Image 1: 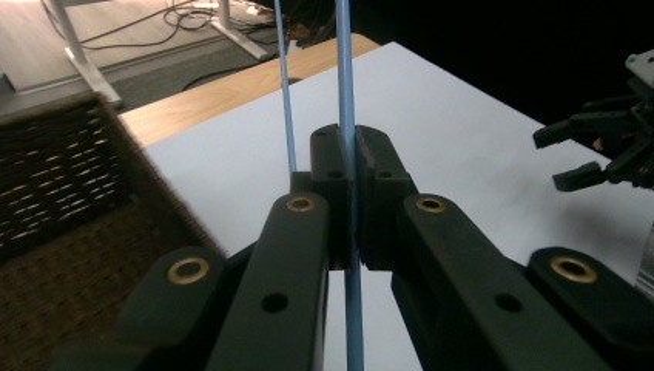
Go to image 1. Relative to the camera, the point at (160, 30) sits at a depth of 1831 millimetres.
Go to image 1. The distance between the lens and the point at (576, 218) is 421 millimetres.
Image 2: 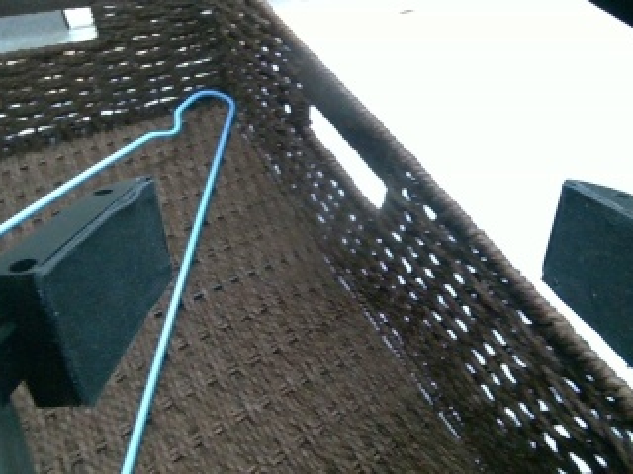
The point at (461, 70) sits 452 millimetres from the camera.
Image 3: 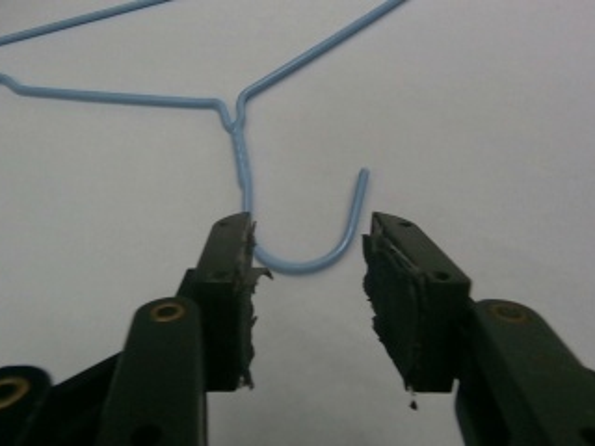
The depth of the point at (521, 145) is 185 millimetres.
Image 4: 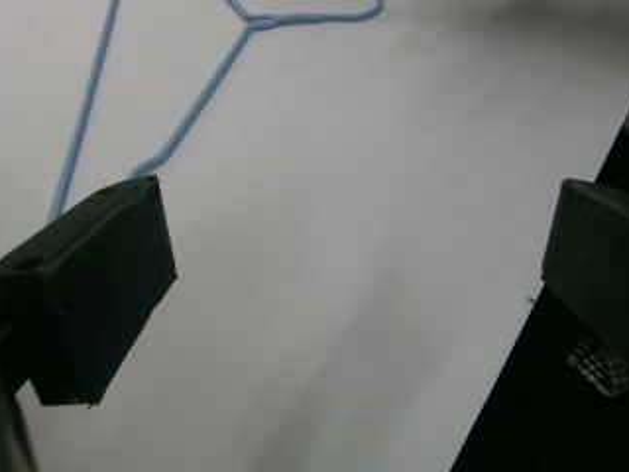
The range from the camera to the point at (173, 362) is 167 millimetres.
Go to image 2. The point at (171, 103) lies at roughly 365 millimetres from the camera.
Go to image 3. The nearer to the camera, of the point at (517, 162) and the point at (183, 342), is the point at (183, 342).
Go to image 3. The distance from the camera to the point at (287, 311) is 163 millimetres.
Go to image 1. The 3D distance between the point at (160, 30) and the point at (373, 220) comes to 2155 millimetres.
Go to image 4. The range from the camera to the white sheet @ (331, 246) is 194 millimetres.
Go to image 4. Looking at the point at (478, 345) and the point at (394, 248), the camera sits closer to the point at (478, 345).
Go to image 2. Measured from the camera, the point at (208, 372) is 239 millimetres away.
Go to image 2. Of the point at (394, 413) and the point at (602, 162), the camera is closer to the point at (394, 413).
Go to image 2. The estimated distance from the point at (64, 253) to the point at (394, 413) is 208 millimetres.
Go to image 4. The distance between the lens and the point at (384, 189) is 212 millimetres.
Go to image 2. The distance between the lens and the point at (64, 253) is 66 millimetres.
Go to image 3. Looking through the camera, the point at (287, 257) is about 173 millimetres away.
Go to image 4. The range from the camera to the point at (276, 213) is 206 millimetres.
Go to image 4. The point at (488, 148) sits 225 millimetres from the camera.
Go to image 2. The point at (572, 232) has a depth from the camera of 83 millimetres.
